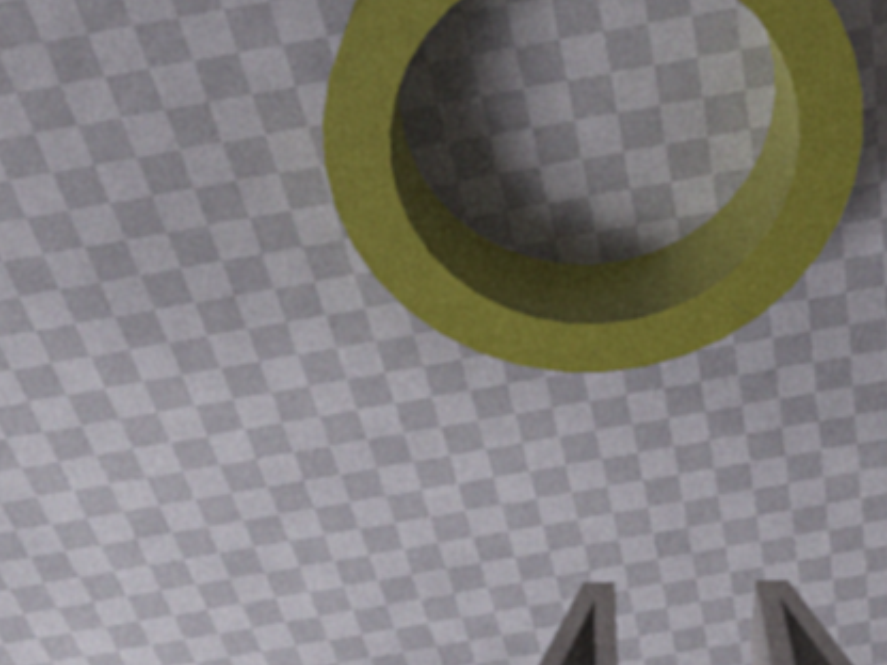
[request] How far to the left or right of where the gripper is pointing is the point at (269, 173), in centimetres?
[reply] That's 7.5 cm to the left.
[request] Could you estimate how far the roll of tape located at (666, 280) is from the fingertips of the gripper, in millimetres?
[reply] Distance is 124 mm.
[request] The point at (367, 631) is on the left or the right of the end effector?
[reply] The answer is left.
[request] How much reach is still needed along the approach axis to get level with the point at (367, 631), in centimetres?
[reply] Looks like 12.6 cm.
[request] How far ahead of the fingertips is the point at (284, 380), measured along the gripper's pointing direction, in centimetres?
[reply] About 12.7 cm.
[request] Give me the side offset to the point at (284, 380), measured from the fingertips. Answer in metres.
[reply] 0.079 m to the left, approximately.
